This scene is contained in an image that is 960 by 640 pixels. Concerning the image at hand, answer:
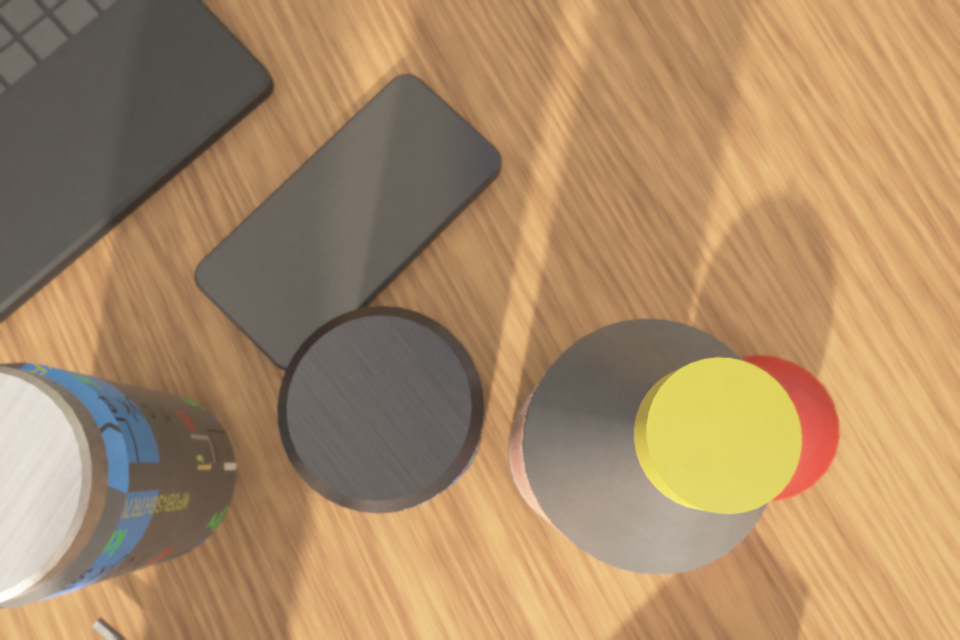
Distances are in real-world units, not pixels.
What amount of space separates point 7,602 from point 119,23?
10.94 inches

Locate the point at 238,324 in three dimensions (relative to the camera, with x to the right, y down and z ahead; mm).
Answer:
(-111, 2, 375)

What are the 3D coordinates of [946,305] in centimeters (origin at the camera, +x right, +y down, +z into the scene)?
(22.1, -0.7, 38.5)

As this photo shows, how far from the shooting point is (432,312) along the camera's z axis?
1.261 ft

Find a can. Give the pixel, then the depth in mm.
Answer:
(381,409), 255 mm

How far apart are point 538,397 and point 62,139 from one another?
29.1 centimetres

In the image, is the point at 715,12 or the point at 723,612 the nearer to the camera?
the point at 723,612

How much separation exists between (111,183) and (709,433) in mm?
325

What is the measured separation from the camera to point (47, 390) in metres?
0.239

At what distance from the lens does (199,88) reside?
0.391m

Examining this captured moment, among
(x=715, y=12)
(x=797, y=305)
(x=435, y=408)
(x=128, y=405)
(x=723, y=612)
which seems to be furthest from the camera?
(x=715, y=12)

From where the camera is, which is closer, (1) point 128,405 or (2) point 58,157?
(1) point 128,405

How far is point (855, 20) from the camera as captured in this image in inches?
16.14

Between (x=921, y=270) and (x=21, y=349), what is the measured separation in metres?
0.427

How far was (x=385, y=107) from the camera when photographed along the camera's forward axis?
39.3 centimetres

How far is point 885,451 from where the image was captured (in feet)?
1.223

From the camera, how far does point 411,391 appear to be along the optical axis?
25.6 centimetres

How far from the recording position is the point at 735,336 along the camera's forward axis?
0.382 meters
